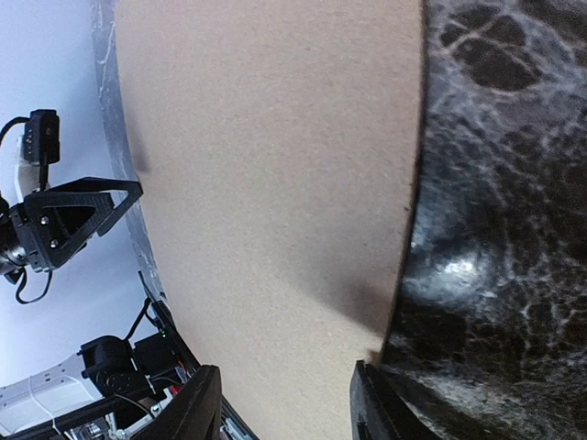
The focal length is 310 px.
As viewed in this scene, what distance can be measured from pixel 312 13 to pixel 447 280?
0.074 m

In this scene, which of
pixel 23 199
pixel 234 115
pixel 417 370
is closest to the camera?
pixel 417 370

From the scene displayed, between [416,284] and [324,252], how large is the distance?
0.032 m

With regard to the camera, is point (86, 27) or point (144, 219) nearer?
point (144, 219)

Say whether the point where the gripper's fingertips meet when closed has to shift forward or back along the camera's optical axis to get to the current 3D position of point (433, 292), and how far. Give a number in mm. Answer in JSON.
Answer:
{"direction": "back", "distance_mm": 25}

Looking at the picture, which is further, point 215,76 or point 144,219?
point 144,219

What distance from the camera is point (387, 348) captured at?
0.285ft

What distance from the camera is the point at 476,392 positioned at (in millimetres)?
64

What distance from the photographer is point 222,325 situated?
0.698 ft

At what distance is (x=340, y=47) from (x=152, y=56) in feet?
0.507

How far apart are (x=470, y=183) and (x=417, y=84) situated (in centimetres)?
2.2

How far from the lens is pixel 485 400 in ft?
0.202

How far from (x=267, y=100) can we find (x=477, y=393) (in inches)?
4.17

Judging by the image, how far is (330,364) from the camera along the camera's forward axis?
0.115m

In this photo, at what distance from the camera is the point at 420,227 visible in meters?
0.067

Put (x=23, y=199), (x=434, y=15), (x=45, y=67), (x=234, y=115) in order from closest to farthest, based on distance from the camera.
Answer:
(x=434, y=15) < (x=234, y=115) < (x=23, y=199) < (x=45, y=67)

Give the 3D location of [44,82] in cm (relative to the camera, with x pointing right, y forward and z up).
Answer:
(-42.4, 40.3, 24.2)

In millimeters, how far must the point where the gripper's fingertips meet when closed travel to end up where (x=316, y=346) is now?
28

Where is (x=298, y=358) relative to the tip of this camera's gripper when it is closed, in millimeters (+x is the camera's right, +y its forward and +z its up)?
(6, 42, -12)

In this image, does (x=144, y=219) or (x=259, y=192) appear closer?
(x=259, y=192)

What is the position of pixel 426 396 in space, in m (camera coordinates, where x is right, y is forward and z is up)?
(0.043, 0.079, -0.053)

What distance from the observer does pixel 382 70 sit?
0.060m

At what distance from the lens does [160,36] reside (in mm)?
152

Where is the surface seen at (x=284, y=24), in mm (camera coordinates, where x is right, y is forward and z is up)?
(0, 77, 56)

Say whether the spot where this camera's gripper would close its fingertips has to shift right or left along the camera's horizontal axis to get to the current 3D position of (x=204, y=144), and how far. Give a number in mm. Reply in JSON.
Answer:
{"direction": "left", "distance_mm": 39}

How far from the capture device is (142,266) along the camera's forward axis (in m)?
0.517

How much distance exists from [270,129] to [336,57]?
36 mm
